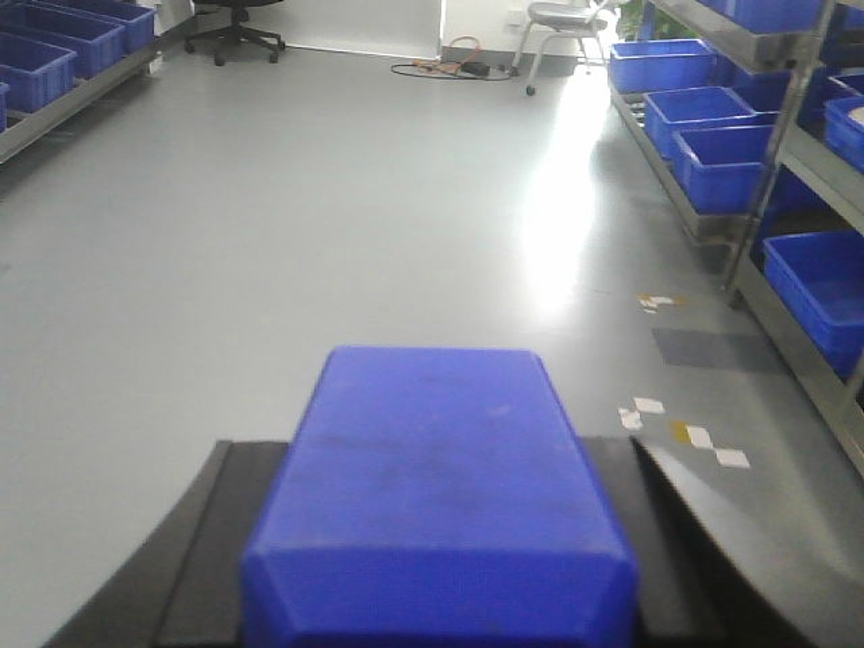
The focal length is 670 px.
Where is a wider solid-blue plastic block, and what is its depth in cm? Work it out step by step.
Pixel: (439, 513)
Endpoints: (269, 497), (605, 497)
Span in the image = 605 - 269 = 336 px
Actual span ≈ 3.9 cm
Distance from the camera = focal length * actual span / span in the image = 670 * 3.9 / 336 = 7.8 cm
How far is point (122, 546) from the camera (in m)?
1.222
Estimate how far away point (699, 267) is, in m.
2.245
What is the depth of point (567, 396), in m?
1.647
